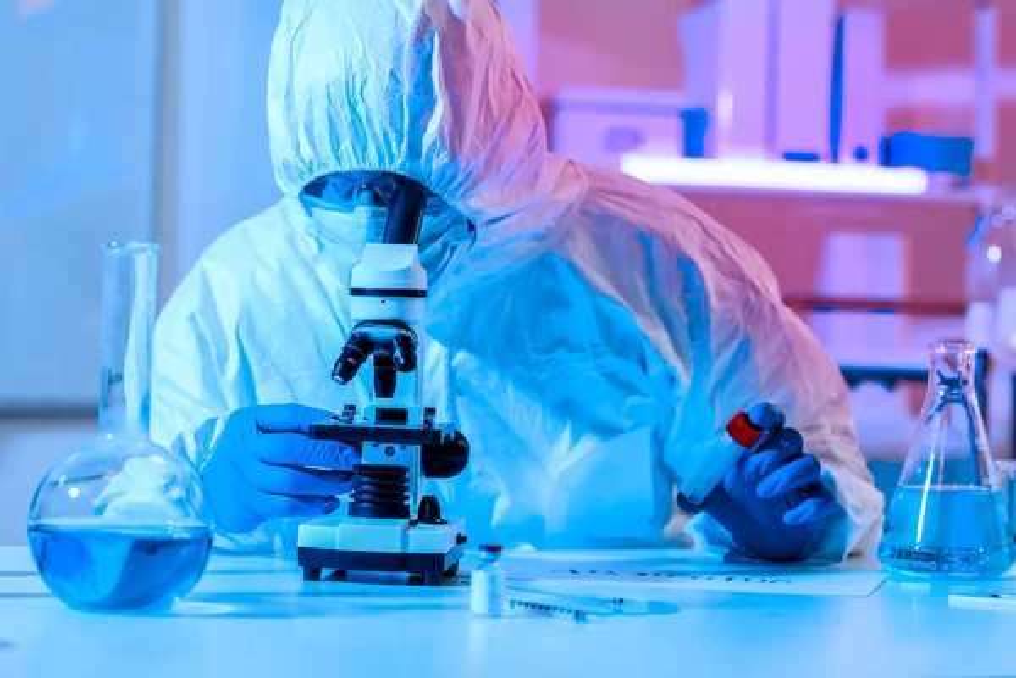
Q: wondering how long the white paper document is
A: roughly 31 cm
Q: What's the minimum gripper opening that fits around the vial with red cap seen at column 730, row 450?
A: roughly 2 cm
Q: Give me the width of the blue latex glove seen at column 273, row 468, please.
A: roughly 11 cm
